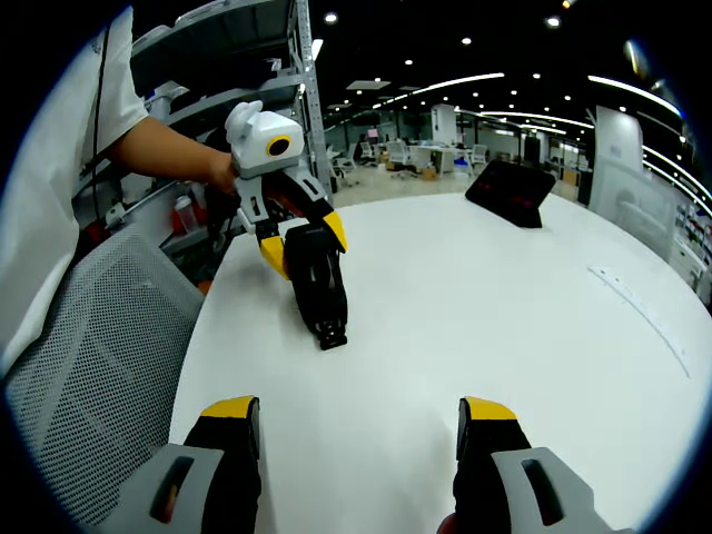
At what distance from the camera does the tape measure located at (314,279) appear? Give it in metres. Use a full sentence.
The picture puts the tape measure located at (314,279) at a depth of 0.20 m.
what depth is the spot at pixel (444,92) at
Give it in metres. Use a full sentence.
The depth of the spot at pixel (444,92) is 4.05 m.
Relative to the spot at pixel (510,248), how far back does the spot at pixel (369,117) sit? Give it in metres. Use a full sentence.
Compared with the spot at pixel (510,248), the spot at pixel (369,117) is farther from the lens by 4.57 m.
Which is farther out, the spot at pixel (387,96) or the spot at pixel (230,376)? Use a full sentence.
For the spot at pixel (387,96) versus the spot at pixel (230,376), the deeper object is the spot at pixel (387,96).
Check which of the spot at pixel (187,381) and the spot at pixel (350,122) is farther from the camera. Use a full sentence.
In terms of distance to the camera, between the spot at pixel (187,381) and the spot at pixel (350,122) the larger belongs to the spot at pixel (350,122).
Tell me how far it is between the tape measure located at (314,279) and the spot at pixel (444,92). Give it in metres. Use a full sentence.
Measured point to point, the tape measure located at (314,279) and the spot at pixel (444,92) are 6.37 m apart.
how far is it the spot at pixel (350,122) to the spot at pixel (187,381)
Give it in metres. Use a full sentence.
The spot at pixel (350,122) and the spot at pixel (187,381) sit about 6.24 m from each other.
